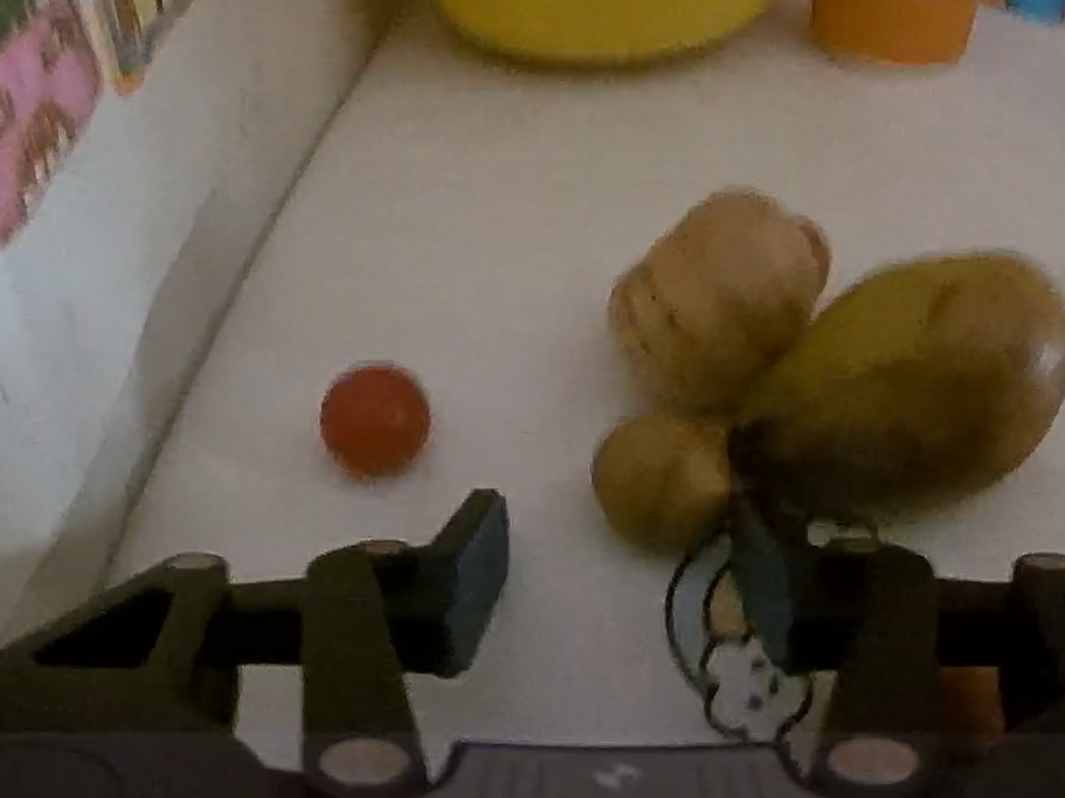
If the ribbed tan squash were pushed straight away from the little red tomato located at [373, 421], which way would it move from the camera's view, right or left?
A) left
B) right
B)
To drop the ribbed tan squash out of the shot soonest, which way should the camera pan, left or right?
A) right
B) left
B)
Were the photo printed and hung upside down on a wall, which of the ribbed tan squash or the small round brown fruit located at [665, 484] would be seen nearer the floor?
A) the ribbed tan squash
B) the small round brown fruit
A)
Plotting raw top-origin pixel (x, y) centers on a standard y-up chart, which point sits nearer the chart's bottom, the little red tomato located at [373, 421] or the ribbed tan squash?
A) the ribbed tan squash
B) the little red tomato
A)
